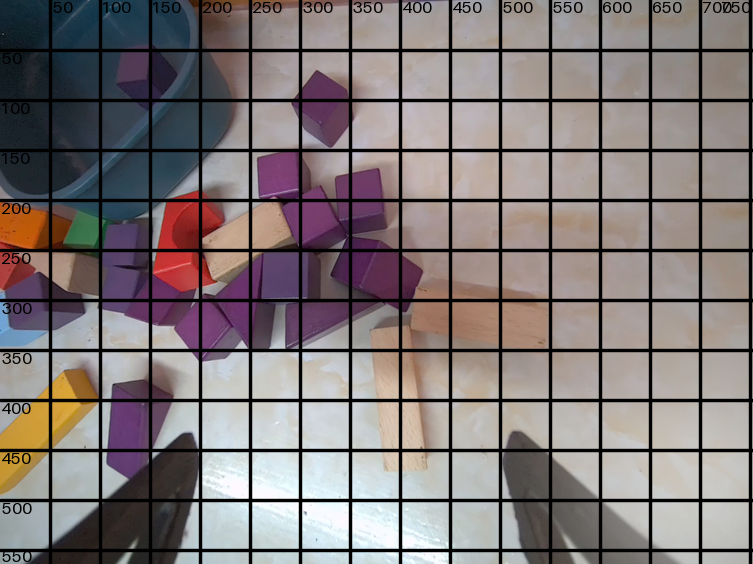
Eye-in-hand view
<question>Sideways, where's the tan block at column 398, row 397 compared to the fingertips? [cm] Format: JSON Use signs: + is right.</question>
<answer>{"right_cm": 2.9}</answer>
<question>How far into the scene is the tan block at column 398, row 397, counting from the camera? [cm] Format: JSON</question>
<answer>{"estimate_cm": 18.6}</answer>
